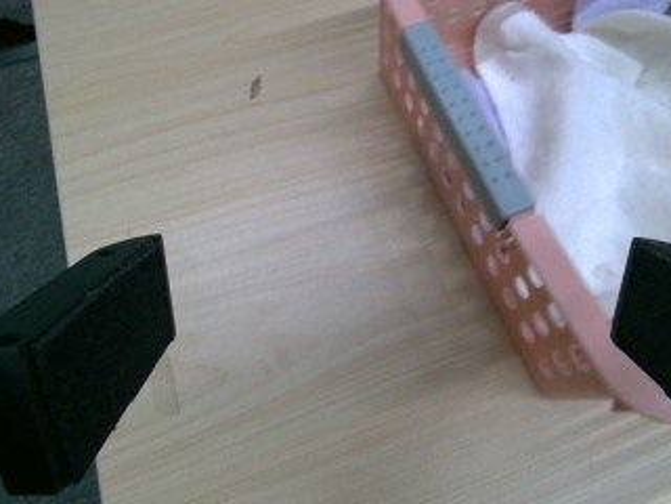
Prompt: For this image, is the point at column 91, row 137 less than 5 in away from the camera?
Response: nope

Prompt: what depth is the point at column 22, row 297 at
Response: 35.5 in

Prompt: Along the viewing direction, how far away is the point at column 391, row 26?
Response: 8.0 in

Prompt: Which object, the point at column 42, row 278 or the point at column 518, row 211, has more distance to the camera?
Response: the point at column 42, row 278

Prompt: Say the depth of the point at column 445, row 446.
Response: 7.3 in

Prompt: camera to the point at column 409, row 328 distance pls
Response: 8.0 in

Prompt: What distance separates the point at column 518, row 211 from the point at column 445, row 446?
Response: 4.3 in

